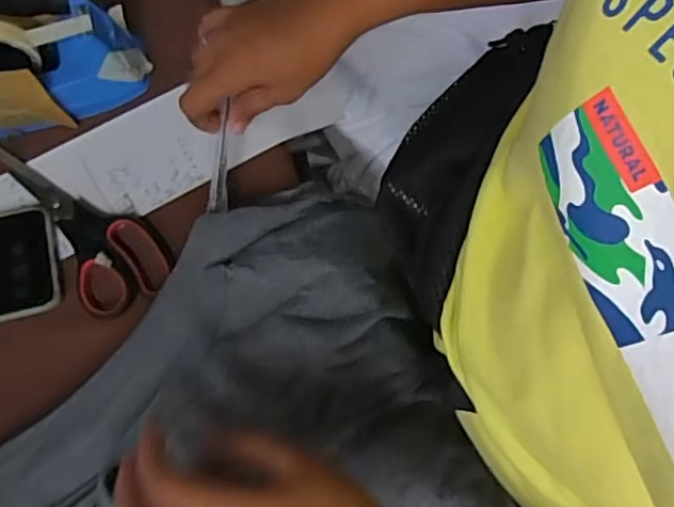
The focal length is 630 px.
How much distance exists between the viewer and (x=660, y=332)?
186mm

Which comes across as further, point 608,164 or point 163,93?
point 163,93

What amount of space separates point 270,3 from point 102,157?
0.184m

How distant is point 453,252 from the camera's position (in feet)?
1.118

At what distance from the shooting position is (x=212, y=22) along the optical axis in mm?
443

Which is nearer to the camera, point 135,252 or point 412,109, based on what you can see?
point 135,252

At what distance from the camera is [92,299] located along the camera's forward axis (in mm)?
479

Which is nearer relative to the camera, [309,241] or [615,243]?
[615,243]

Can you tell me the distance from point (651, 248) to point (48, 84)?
1.414 feet

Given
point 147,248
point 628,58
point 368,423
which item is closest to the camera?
point 628,58

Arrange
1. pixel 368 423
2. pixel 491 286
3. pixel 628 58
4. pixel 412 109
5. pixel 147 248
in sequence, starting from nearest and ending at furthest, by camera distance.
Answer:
pixel 628 58, pixel 491 286, pixel 368 423, pixel 147 248, pixel 412 109

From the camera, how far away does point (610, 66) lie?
0.593 feet

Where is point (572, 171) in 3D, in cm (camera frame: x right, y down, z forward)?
(7.8, -2.7, 19.8)

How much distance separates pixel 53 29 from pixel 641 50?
16.20 inches

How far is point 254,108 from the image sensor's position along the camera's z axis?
1.457 feet

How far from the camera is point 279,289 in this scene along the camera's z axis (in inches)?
17.46

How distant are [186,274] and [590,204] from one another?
310mm

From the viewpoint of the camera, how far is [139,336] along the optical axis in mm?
449

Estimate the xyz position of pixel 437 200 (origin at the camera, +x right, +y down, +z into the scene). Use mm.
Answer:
(61, -33, 370)

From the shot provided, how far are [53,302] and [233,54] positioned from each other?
22.8 cm

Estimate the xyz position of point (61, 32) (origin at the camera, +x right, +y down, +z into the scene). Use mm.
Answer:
(-190, -156, 454)

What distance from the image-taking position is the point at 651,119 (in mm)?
178

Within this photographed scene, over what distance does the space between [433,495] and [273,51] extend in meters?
0.311
